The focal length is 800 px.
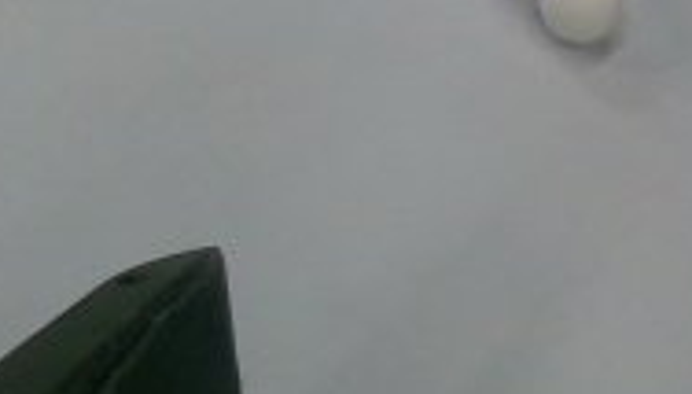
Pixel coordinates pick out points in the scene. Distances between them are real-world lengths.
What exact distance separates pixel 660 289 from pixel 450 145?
0.070 metres

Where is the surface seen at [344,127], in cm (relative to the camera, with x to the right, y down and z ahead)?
(0.1, -1.9, 22.7)

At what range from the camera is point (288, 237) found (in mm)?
207

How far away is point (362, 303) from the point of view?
0.197 meters

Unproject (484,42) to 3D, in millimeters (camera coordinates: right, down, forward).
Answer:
(43, -48, 248)

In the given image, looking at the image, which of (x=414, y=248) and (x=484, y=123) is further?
(x=484, y=123)

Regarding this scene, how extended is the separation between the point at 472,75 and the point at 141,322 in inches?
6.93

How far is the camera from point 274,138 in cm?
22.4

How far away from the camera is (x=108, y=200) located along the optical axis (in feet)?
0.693

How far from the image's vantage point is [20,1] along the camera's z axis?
24.7 centimetres

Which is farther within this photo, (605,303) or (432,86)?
(432,86)

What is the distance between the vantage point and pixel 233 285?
7.82 inches

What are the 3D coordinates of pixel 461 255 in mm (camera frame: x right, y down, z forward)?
(30, 15, 205)

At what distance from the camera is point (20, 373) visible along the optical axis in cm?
7.4

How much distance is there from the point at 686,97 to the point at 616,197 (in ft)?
0.165

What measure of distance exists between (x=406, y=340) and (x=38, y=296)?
0.271 feet

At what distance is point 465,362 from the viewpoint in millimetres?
188

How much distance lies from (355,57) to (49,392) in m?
0.184

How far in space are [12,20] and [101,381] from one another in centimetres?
19.3

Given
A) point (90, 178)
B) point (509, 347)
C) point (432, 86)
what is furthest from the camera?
point (432, 86)

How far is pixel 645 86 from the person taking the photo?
241mm

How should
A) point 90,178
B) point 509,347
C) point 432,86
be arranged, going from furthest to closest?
point 432,86, point 90,178, point 509,347

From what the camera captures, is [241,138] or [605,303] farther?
[241,138]
